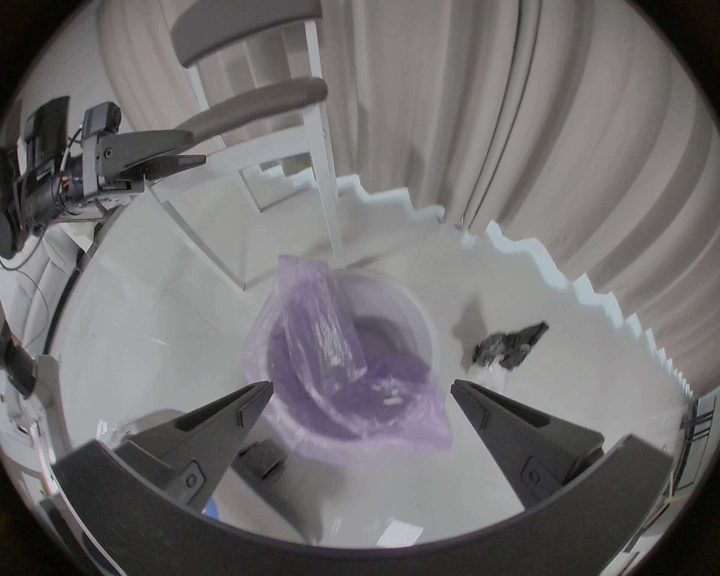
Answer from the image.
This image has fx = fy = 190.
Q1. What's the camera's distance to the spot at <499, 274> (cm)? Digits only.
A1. 53.6

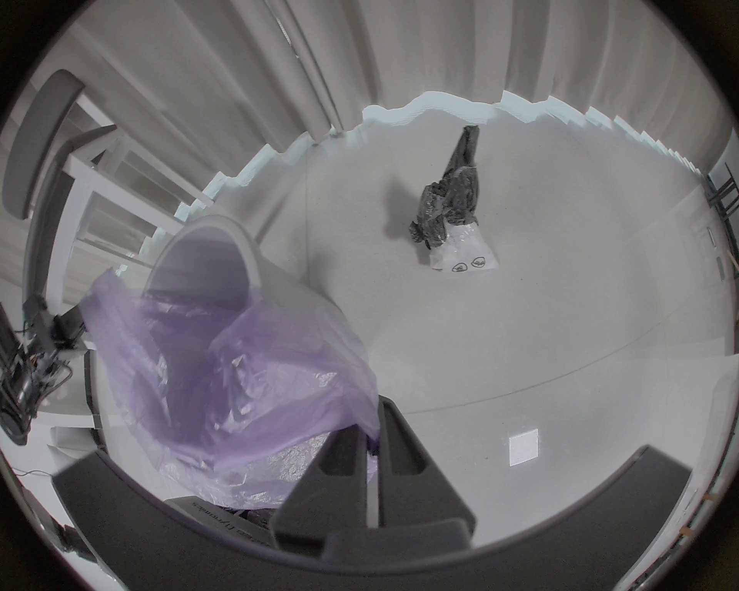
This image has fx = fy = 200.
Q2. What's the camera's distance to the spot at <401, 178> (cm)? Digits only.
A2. 38.9

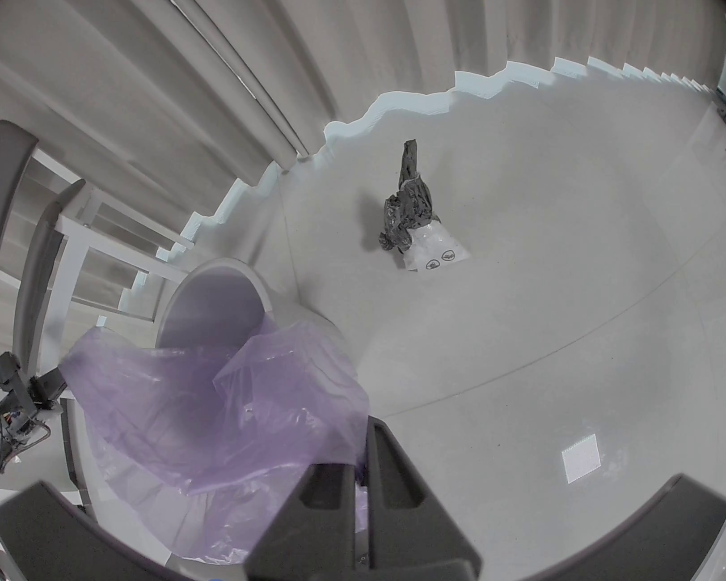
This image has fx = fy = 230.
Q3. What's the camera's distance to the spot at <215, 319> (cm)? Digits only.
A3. 31.9

